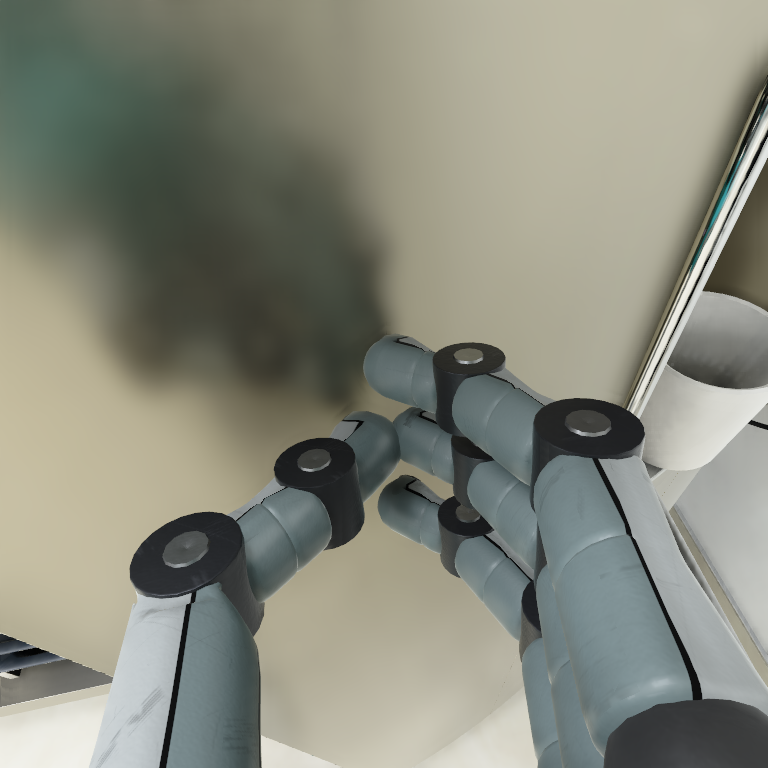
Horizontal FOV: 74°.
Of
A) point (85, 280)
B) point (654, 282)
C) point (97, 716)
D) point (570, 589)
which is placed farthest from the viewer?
point (97, 716)

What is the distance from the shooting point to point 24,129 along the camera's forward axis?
0.202ft

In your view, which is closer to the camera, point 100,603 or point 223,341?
point 223,341

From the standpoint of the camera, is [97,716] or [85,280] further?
[97,716]

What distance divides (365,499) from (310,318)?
0.04 m

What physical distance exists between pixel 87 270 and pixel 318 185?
0.123 feet

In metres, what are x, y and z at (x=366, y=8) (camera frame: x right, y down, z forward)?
(-0.002, -0.051, 0.069)

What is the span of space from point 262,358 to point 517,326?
0.07m

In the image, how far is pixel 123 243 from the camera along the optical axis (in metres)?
0.08

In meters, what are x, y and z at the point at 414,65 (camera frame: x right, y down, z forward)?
(0.005, -0.048, 0.077)

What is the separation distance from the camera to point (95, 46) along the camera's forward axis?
0.06 metres

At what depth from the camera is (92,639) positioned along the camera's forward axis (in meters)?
0.15

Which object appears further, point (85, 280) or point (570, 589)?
point (85, 280)

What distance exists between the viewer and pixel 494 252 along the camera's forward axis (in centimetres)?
11.3

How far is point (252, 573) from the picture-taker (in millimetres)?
85

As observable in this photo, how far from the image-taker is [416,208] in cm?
9.5

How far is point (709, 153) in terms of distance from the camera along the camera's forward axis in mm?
130

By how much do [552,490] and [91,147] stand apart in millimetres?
73

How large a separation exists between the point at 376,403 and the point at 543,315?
5.2 cm

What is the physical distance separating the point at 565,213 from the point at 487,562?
0.257 ft

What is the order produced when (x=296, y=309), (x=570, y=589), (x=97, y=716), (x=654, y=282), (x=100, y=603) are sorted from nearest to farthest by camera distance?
(x=570, y=589)
(x=296, y=309)
(x=100, y=603)
(x=654, y=282)
(x=97, y=716)

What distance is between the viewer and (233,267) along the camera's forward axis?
8.6 centimetres

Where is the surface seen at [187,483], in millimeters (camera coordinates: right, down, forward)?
(-46, 23, 119)
